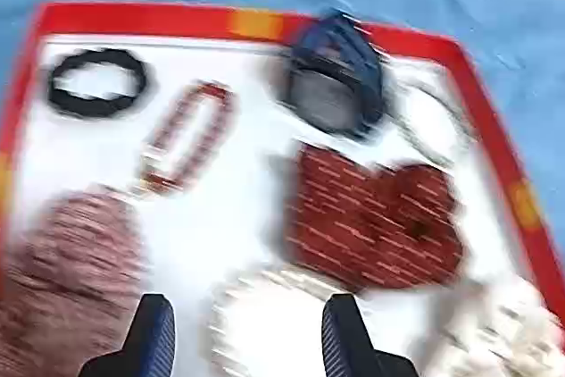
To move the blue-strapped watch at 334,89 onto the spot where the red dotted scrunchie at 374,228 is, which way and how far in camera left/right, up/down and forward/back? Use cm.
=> Right by 1.0 cm, down by 6.5 cm, back by 4.7 cm
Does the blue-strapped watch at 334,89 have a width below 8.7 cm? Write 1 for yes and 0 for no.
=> 1
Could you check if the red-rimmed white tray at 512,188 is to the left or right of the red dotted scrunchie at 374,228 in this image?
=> Right
